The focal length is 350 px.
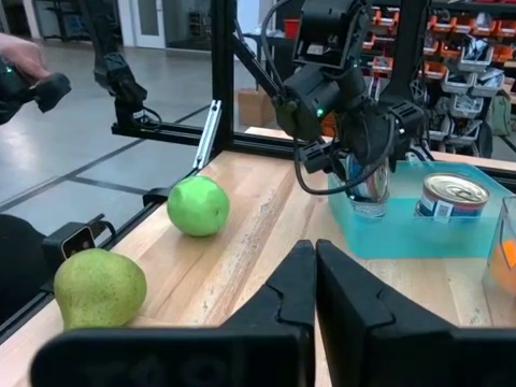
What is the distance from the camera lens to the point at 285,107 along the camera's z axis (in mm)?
408

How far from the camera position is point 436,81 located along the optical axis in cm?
196.4

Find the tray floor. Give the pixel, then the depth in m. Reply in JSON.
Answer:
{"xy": [406, 231], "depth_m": 0.439}

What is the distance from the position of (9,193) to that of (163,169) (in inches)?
36.34

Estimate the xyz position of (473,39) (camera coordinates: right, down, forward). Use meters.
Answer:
(1.134, -0.812, 1.766)

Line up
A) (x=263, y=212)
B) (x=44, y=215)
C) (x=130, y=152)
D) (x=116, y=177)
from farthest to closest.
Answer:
(x=130, y=152) > (x=116, y=177) > (x=44, y=215) > (x=263, y=212)

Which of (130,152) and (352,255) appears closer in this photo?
(352,255)

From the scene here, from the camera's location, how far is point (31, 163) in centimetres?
259.3

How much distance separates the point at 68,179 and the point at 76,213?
1.610ft

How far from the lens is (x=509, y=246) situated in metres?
0.343

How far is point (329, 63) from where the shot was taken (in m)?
0.394

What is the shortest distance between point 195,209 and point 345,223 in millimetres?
203

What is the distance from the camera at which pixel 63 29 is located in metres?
5.095

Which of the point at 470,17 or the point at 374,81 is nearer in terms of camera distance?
the point at 470,17

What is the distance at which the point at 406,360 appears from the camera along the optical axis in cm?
4.4

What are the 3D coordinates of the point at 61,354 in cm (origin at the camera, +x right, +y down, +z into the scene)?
(-2.0, 1.7, 3.7)

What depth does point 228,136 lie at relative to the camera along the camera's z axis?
2.502 ft

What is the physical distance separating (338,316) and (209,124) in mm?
674
